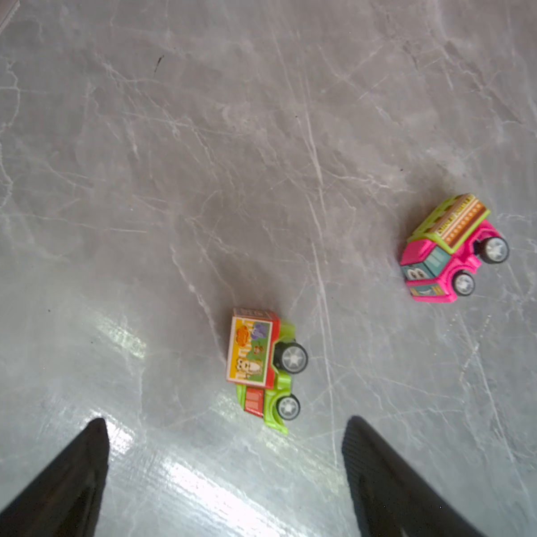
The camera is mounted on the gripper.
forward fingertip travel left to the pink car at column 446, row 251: 0.074 m
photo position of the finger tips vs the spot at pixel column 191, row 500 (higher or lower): Higher
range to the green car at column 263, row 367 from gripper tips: 0.049 m
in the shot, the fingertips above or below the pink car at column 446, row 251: Below
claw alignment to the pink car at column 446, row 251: Right: 0.111 m, then up: 0.025 m
